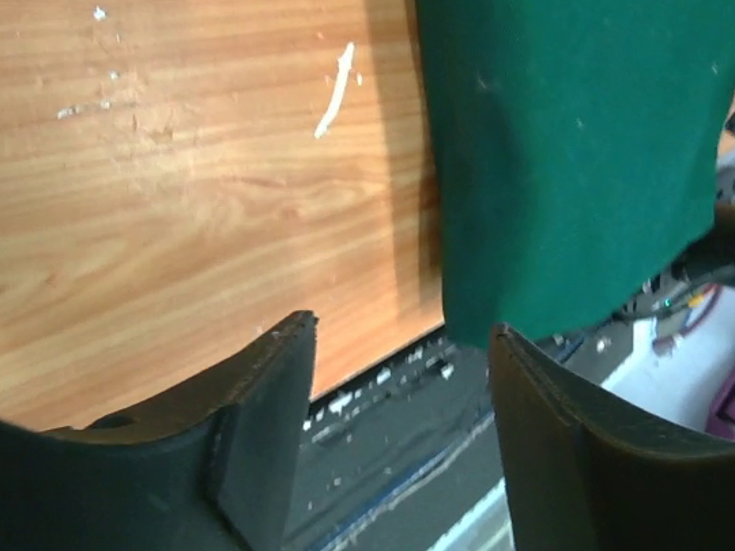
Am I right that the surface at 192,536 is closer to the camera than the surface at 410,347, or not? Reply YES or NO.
YES.
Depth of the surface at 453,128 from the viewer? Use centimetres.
19.0
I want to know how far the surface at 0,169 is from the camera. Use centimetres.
12.9
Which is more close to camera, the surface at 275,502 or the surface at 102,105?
surface at 275,502
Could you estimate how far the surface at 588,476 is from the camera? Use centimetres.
6.9
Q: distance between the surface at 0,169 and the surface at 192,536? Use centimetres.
10.4
